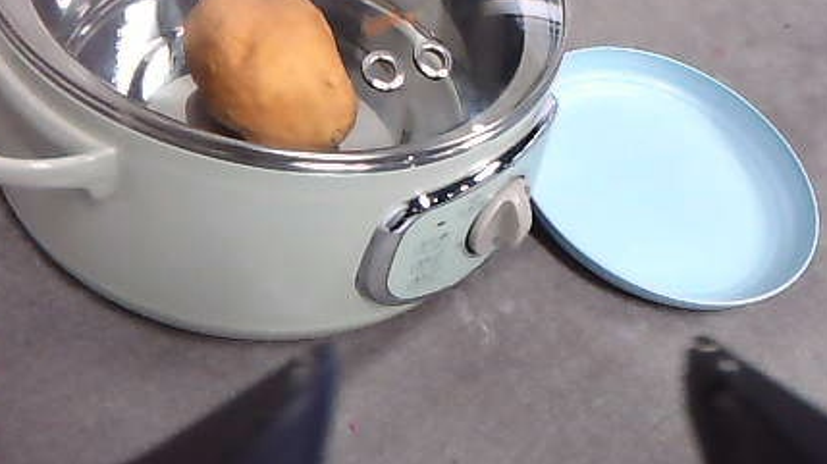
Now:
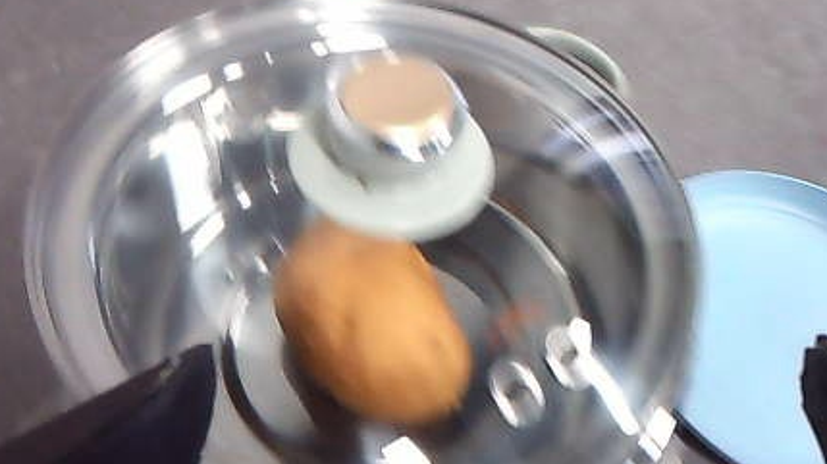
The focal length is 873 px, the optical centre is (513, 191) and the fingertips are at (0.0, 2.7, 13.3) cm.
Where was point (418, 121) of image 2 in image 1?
out of view
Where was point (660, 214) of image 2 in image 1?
[541, 5]
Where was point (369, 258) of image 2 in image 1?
[275, 4]
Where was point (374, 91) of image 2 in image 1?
out of view
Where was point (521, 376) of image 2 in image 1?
[387, 58]
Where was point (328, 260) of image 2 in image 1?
[239, 0]
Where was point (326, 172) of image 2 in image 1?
out of view
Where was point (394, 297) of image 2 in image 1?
[294, 34]
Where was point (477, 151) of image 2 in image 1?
out of view
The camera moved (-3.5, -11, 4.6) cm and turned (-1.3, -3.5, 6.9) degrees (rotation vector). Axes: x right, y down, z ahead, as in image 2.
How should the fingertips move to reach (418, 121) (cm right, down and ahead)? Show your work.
Same point in image 1: out of view, so can't triangulate
Depth ~ 29.2 cm
Right of the camera = (x - centre x) * depth / focal length = (418 - 513) * 29.2 / 873 = -3.2 cm
Down from the camera = (y - centre y) * depth / focal length = (121 - 191) * 29.2 / 873 = -2.3 cm
Offset = (right, down, depth) - fingertips = (-3.2, -2.3, 29.2) - (0.0, 2.7, 13.3) = (-3.2, -5.0, 15.9) cm
Would the fingertips close on that exact spot? no
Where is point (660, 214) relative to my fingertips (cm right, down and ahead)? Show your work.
Same point in image 1: (541, 5)
Lens distortion: small
Corrected for the turn = (541, 5) rotated by (1.3, 3.5, -6.9) degrees = (571, -22)
Parallax in y = -22 - 214 = -236 px
Pixels from centre = -22 - 191 = -213 px
Depth = (focal length * move down - pixels from centre * move ahead) / parallax = (873 * (-11) - (-213) * 4.6) / (-236) = (-9603 - (-979.8)) / (-236) = -8623.2 / (-236) = 36.5 cm
Right of the camera = (x - centre x) * depth / focal length = (660 - 513) * 36.5 / 873 = 6.1 cm
Down from the camera = (y - centre y) * depth / focal length = (214 - 191) * 36.5 / 873 = 1.0 cm
Offset = (right, down, depth) - fingertips = (6.1, 1.0, 36.5) - (0.0, 2.7, 13.3) = (6.1, -1.7, 23.2) cm
Would the fingertips close on that exact spot? no
